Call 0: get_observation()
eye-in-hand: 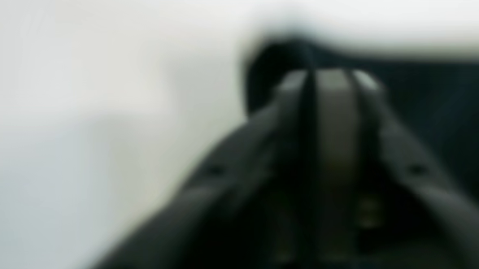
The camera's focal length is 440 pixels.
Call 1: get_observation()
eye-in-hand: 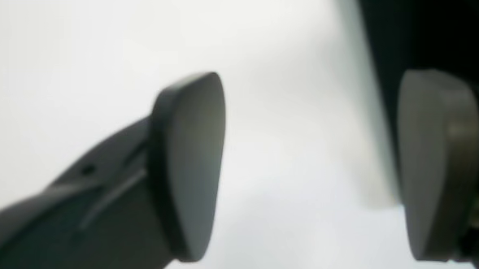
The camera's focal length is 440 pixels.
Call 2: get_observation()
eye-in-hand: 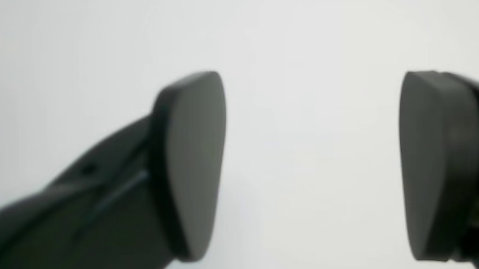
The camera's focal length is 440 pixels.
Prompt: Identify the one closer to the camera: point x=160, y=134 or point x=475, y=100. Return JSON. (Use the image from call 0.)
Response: {"result": "point x=475, y=100"}

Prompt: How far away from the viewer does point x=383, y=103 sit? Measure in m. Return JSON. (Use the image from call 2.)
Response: {"result_m": 0.209}

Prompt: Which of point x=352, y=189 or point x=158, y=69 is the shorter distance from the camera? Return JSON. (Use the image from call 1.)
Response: {"result": "point x=352, y=189"}

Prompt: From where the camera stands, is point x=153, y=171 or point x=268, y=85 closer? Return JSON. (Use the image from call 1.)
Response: {"result": "point x=153, y=171"}

